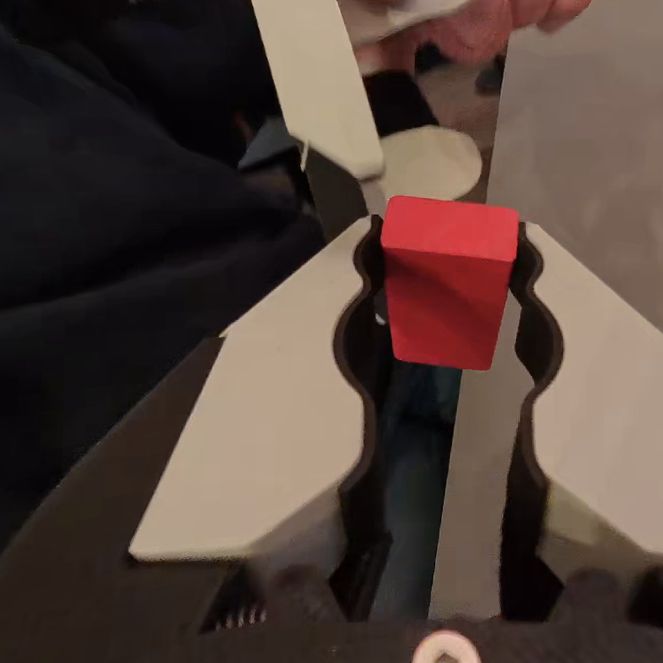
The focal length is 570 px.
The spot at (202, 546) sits 7.0 cm from the camera.
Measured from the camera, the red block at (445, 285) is 13.0 cm away.
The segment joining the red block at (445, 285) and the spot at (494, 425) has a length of 24.5 cm.
